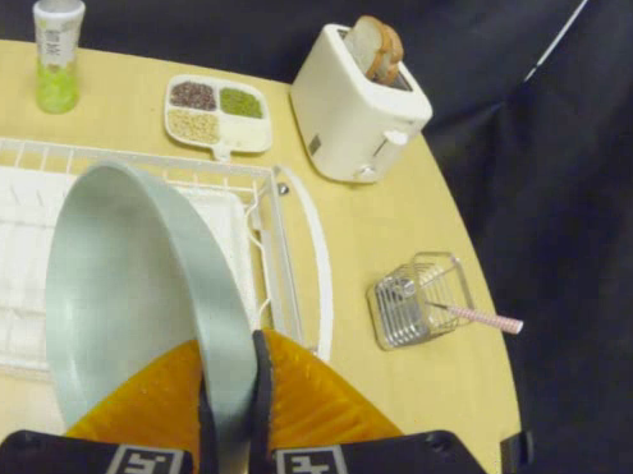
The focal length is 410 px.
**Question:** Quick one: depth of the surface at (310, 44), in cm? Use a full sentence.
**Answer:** From the viewpoint of this photo, the surface at (310, 44) is 72.7 centimeters away.

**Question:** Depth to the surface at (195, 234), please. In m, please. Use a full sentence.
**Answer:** The surface at (195, 234) is at a depth of 0.133 meters.

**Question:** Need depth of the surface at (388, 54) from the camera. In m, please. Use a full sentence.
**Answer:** The surface at (388, 54) has a depth from the camera of 0.517 meters.

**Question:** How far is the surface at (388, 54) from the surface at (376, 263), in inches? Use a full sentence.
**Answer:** A straight line from the surface at (388, 54) to the surface at (376, 263) would be 13.1 inches long.

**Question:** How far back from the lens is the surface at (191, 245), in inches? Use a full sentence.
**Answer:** From the viewpoint of this photo, the surface at (191, 245) is 5.0 inches away.

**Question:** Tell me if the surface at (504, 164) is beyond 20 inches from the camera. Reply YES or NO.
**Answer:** YES

